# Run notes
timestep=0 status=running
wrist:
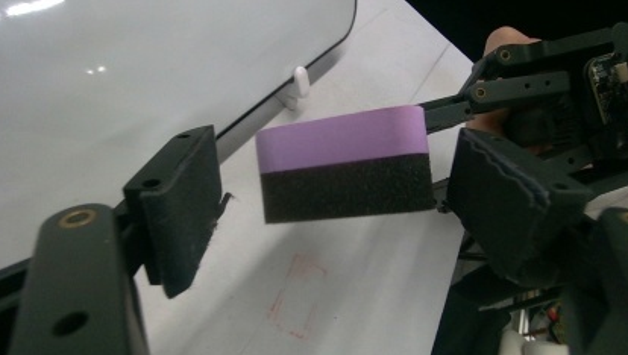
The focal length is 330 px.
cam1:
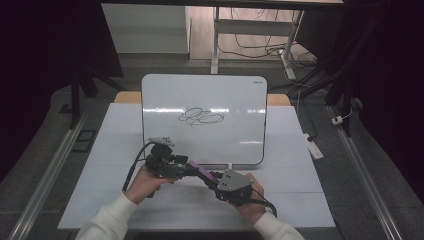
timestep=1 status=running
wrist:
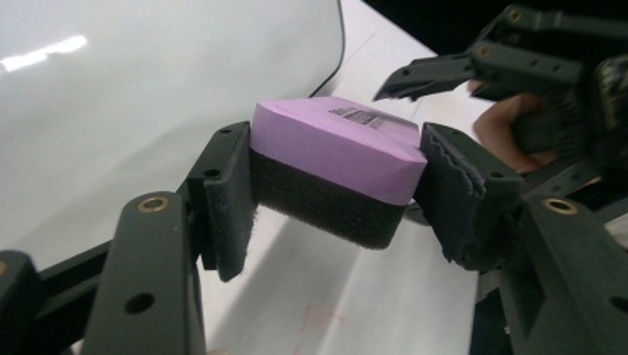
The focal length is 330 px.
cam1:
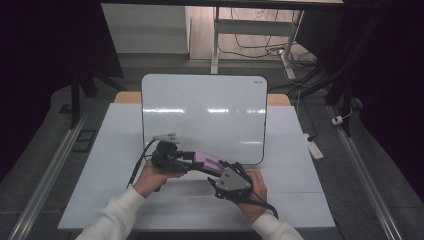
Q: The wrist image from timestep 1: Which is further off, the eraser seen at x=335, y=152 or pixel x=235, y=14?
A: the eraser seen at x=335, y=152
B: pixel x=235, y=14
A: B
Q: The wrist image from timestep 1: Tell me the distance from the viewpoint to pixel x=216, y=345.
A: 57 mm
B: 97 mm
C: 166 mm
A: C
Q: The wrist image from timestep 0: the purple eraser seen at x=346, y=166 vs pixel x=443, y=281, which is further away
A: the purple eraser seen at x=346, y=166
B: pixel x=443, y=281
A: B
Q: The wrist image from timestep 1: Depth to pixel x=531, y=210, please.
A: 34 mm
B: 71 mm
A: B
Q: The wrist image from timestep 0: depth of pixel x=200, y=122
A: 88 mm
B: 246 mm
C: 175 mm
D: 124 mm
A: C
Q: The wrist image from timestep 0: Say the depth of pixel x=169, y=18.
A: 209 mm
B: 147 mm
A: B
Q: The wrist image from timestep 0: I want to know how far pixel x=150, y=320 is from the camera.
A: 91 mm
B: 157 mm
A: B
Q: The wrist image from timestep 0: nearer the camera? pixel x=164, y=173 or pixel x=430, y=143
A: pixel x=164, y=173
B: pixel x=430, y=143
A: A
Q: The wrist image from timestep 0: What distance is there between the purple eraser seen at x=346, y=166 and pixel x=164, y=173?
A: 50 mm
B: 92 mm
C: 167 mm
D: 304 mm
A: A
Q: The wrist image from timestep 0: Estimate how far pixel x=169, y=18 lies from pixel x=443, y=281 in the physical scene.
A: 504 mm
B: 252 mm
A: B
